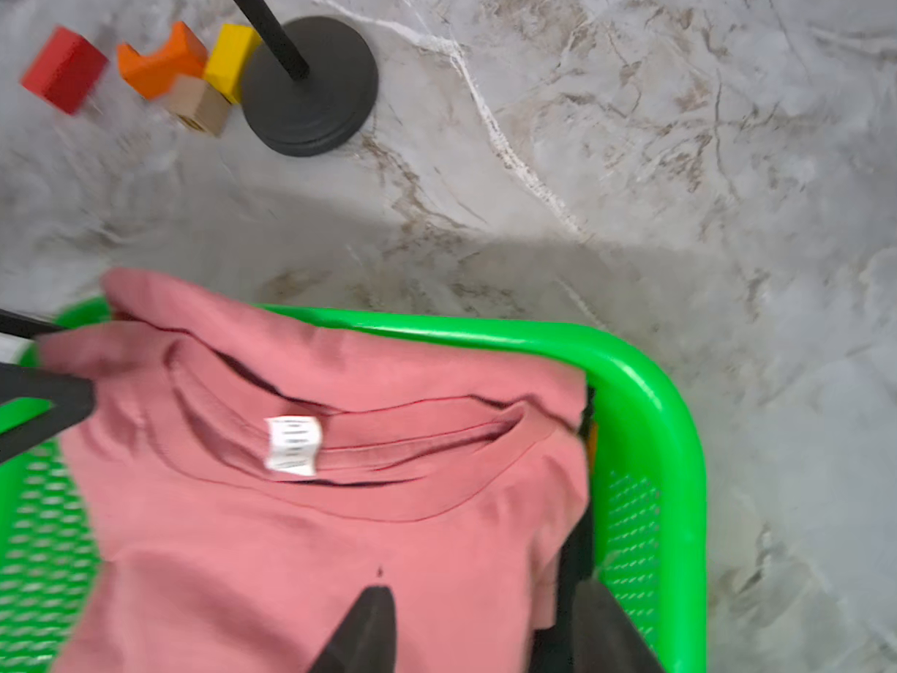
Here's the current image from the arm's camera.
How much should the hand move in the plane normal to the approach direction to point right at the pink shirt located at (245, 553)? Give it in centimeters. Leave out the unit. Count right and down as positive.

[-13.2, 13.2]

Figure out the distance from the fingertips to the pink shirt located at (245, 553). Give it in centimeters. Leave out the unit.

22.4

